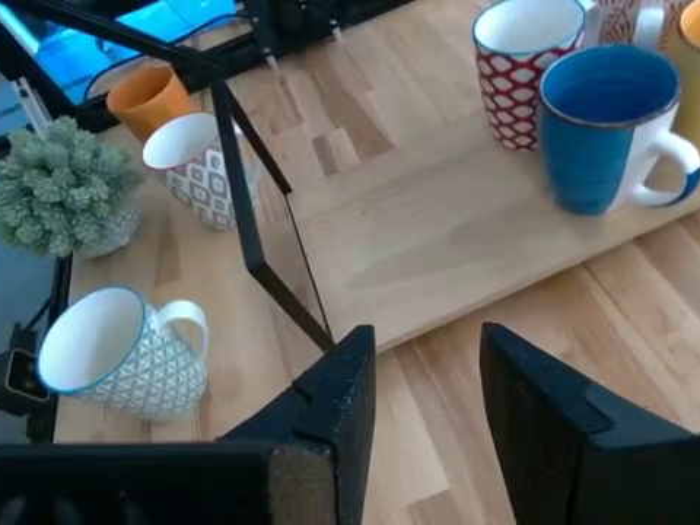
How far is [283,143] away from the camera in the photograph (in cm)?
60.2

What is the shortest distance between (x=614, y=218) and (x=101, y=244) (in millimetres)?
503

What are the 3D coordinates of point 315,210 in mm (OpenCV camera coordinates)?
(-32, -49, 456)

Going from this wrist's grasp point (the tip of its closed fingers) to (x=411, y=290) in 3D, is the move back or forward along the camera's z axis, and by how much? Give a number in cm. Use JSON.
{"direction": "forward", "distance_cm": 26.4}

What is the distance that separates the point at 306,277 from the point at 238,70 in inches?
16.67

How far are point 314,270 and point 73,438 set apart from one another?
0.867 feet

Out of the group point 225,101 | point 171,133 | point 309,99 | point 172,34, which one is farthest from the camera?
point 172,34

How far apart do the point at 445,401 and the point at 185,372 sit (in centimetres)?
20.9

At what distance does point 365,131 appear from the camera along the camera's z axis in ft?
1.872

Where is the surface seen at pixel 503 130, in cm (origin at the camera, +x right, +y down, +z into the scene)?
(13.7, -11.7, 41.2)

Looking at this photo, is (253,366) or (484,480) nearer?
(484,480)

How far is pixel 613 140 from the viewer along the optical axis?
280mm

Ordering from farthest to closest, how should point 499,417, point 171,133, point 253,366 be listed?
point 171,133
point 253,366
point 499,417

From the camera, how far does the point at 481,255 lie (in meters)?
0.372

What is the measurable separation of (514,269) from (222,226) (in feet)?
1.067

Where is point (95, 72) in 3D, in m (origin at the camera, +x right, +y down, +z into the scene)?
(-0.430, -0.323, 0.832)

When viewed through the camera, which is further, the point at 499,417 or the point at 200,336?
the point at 200,336

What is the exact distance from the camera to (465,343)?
0.383m

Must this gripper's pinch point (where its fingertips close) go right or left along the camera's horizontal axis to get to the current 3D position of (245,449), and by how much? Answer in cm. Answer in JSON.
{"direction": "left", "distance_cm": 2.6}

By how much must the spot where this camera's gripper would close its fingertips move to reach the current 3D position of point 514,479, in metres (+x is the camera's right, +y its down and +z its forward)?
(0.011, 0.020, -0.025)

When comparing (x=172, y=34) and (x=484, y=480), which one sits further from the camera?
(x=172, y=34)

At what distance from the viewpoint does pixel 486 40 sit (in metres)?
0.367

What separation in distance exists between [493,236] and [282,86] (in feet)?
1.408

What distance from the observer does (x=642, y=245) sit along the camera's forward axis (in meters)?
0.385

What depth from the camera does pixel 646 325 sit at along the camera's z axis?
0.347 m

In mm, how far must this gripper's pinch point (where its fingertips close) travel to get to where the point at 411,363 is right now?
288

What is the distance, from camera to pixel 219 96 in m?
0.354
